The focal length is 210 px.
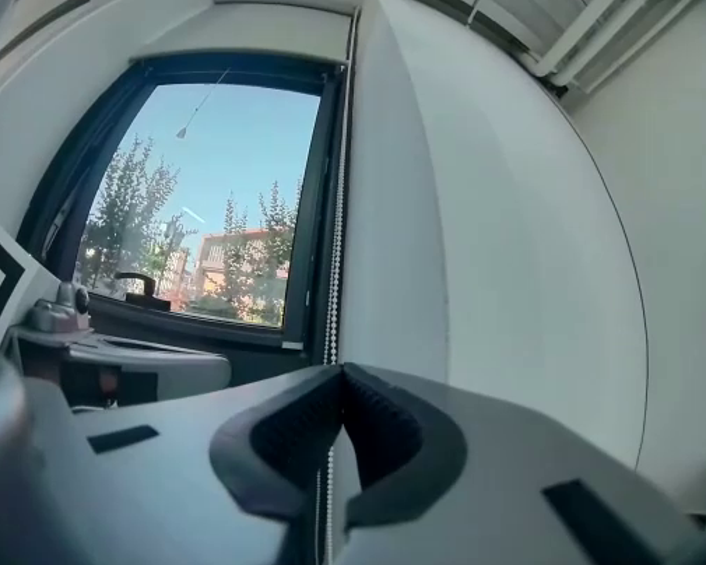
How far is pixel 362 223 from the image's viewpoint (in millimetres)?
254

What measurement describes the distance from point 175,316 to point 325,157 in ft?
1.377

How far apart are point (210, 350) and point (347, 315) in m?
0.224

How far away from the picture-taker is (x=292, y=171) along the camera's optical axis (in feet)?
1.466

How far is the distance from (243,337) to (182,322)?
10.6cm

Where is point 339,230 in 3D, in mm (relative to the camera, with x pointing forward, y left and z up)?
(330, 22, 84)

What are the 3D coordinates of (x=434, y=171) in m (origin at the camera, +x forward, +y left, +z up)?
(0.126, -0.055, 0.074)

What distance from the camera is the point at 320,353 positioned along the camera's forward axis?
29.7 centimetres

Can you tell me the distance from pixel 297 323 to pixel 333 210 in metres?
0.193

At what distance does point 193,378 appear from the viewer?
0.100m

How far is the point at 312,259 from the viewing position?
353 millimetres

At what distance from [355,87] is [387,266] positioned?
522mm

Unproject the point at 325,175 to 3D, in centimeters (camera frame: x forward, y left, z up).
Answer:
(39.4, 5.6, 21.7)

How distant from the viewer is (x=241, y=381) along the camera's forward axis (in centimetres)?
29.4

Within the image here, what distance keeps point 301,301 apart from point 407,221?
0.766ft

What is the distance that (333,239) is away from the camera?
0.325 meters

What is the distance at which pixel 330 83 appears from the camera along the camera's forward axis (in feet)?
1.516

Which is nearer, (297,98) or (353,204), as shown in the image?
(353,204)

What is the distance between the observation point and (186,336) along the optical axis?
0.913 feet

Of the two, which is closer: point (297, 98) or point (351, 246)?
point (351, 246)
